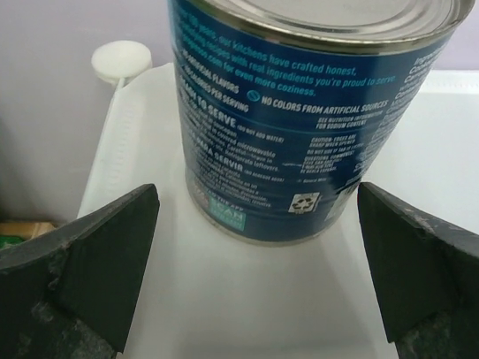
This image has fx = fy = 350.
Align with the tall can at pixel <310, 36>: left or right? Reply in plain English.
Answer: Compared with the jaws, the tall can at pixel <310, 36> is off to the right.
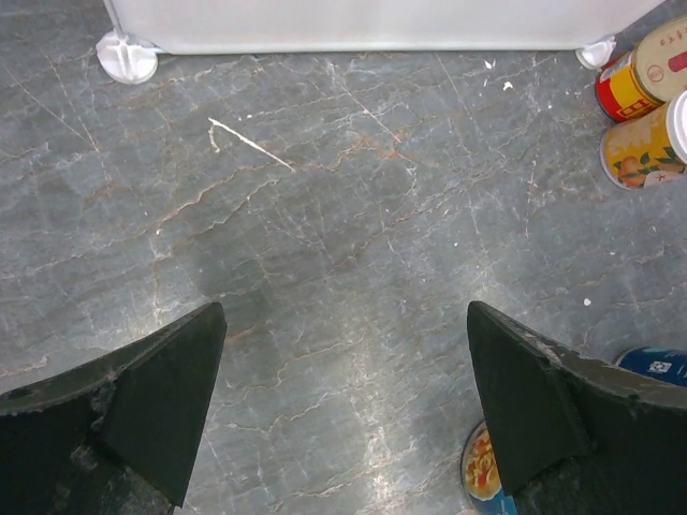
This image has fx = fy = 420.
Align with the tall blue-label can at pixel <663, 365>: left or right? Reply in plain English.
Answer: Compared with the jaws, the tall blue-label can at pixel <663, 365> is off to the right.
